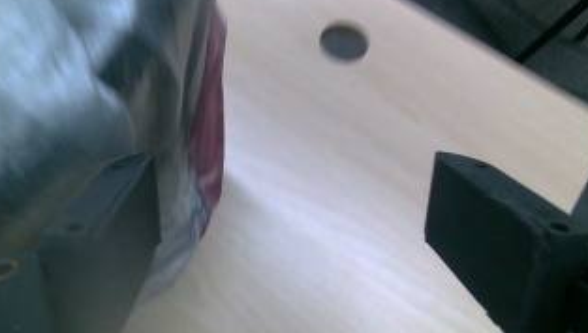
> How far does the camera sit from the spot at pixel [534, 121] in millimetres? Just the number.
404
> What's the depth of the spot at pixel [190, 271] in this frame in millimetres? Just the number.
325
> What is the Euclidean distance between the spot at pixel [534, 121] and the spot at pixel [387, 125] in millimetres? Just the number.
140
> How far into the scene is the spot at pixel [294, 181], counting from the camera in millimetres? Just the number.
361
